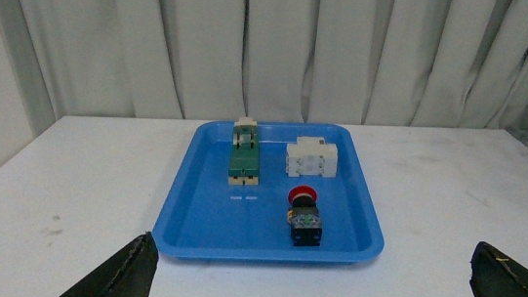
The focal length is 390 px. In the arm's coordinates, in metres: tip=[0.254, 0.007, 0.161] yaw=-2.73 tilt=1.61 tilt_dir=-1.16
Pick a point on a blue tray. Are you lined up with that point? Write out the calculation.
Blue tray: at (216, 229)
Spot straight below the gripper: below the picture
Error right in the picture ≈ -0.074 m
Error up in the picture ≈ 0.314 m
Picture right, in the arm's axes = (cos(yaw), sin(yaw)) = (cos(-2.73), sin(-2.73)) = (-0.916, -0.400)
Picture up, in the arm's axes = (-sin(yaw), cos(yaw)) = (0.400, -0.916)
Move = error right × picture right + error up × picture up = -0.074 × (-0.916, -0.400) + 0.314 × (0.400, -0.916) = (0.193, -0.258) m
Target = tip + move = (0.254, 0.007) + (0.193, -0.258) = (0.447, -0.251) m
Distance to move = √(0.193² + (-0.258)²) = 0.322 m
Lined up (within 0.02 m)? 0.322 ≥ 0.02, so no
